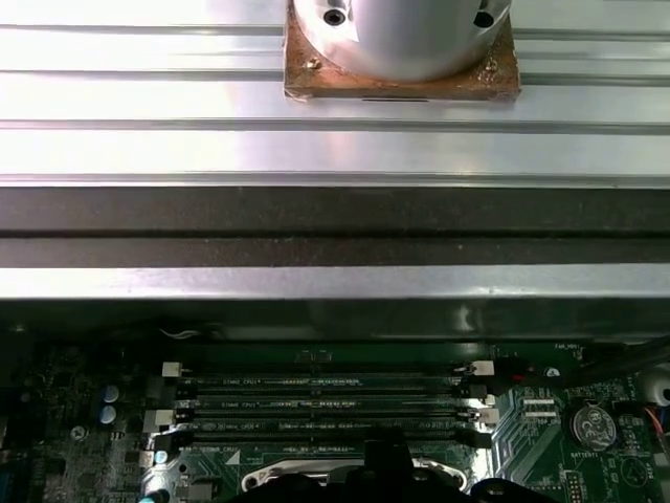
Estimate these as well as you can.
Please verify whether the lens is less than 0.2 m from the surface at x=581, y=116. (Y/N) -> N
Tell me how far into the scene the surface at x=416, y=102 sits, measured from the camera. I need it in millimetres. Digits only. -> 278
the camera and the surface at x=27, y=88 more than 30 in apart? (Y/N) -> N
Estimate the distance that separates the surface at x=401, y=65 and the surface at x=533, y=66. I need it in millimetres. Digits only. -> 102
